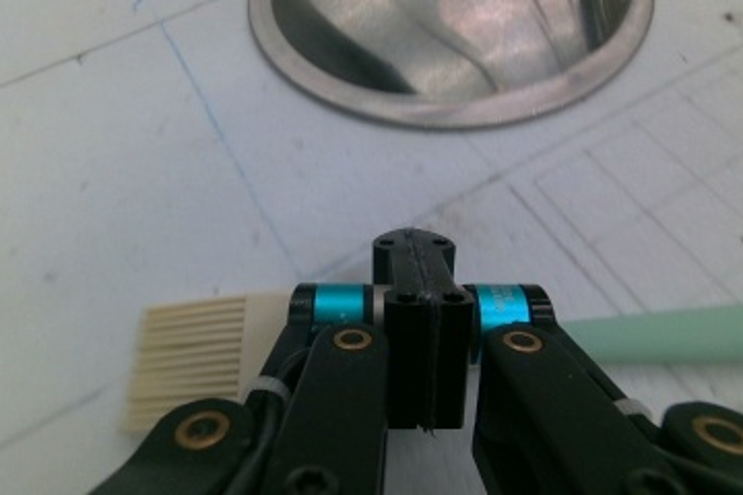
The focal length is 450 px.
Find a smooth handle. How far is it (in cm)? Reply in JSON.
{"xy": [690, 333], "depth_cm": 10.7}
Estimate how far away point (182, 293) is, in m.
0.122
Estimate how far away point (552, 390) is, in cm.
6.0
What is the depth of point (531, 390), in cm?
6.0
